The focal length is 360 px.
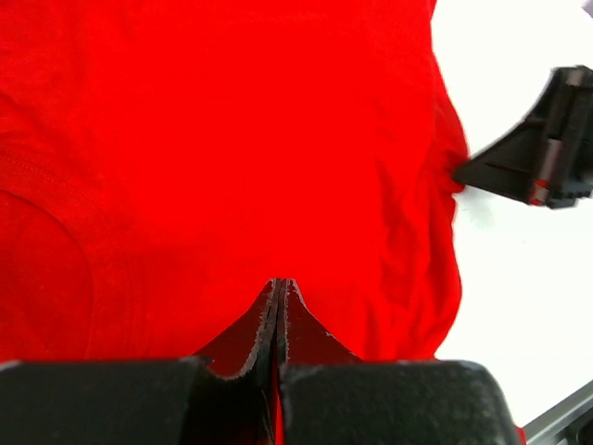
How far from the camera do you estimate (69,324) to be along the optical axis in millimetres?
200

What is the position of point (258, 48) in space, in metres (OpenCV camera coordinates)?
(-0.034, -0.139, 0.283)

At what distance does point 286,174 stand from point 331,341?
7.84 inches

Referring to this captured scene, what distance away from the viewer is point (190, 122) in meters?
0.25

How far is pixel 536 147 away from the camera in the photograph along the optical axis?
0.28 m

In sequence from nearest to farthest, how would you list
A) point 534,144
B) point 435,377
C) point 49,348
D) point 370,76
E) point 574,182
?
point 435,377 → point 49,348 → point 574,182 → point 534,144 → point 370,76

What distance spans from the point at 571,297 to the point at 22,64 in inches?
20.86

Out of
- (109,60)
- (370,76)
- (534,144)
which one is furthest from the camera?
(370,76)

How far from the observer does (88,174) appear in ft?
0.71

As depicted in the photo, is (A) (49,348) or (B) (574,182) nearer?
(A) (49,348)

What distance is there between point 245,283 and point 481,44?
15.24 inches

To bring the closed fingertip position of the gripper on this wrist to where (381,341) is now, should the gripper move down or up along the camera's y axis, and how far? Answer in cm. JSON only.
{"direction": "down", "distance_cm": 6.6}

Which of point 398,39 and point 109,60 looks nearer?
point 109,60

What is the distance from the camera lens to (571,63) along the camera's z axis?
48.4 centimetres

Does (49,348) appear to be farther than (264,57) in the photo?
No

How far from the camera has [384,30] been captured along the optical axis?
34.2 centimetres

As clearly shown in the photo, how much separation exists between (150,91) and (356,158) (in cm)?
16.2

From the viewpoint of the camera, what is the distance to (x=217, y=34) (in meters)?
0.27

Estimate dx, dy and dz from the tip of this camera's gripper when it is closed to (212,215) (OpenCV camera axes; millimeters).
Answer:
(-53, -31, 96)

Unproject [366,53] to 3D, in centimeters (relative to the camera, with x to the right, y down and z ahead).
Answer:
(5.8, -15.7, 32.7)

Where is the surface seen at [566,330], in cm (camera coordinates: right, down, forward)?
(28.2, 11.2, 38.1)

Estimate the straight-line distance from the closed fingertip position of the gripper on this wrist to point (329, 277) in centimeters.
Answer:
12.7

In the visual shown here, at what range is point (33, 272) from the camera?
7.76 inches

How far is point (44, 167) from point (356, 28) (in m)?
0.28

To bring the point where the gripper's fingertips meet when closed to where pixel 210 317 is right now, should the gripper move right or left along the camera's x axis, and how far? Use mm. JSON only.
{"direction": "left", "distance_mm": 50}

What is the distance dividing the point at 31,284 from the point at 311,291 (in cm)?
17.0

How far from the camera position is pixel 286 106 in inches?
11.17
